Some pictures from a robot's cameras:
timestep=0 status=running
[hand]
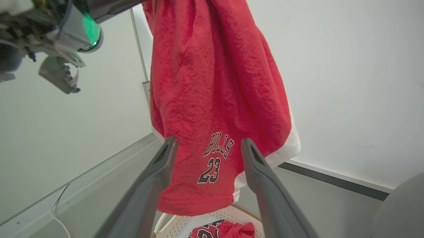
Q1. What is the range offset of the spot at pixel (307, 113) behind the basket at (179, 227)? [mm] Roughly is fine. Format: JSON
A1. {"value_mm": 128}

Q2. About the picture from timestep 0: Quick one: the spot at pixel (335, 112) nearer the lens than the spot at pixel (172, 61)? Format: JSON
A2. {"value": false}

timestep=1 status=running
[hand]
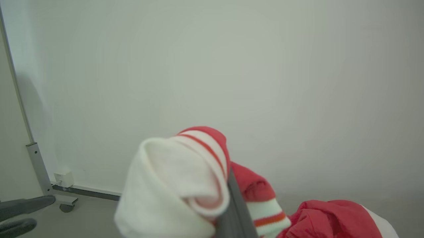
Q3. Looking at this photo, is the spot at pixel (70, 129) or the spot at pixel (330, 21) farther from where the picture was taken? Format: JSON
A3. {"value": "spot at pixel (70, 129)"}

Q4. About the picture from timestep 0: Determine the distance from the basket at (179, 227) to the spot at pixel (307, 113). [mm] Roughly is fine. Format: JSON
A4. {"value_mm": 586}

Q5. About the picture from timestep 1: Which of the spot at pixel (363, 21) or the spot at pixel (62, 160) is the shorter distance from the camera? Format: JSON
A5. {"value": "spot at pixel (363, 21)"}

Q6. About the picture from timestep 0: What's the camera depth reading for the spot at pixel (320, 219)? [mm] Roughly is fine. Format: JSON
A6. {"value_mm": 542}

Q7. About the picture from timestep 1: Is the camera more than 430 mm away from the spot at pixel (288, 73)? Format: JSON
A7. {"value": true}

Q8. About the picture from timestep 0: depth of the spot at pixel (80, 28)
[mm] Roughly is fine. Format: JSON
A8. {"value_mm": 106}

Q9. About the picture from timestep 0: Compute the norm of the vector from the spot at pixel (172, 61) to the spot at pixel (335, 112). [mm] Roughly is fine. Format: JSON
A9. {"value_mm": 616}

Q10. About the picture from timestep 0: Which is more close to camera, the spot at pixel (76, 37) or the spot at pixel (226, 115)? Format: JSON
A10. {"value": "spot at pixel (76, 37)"}

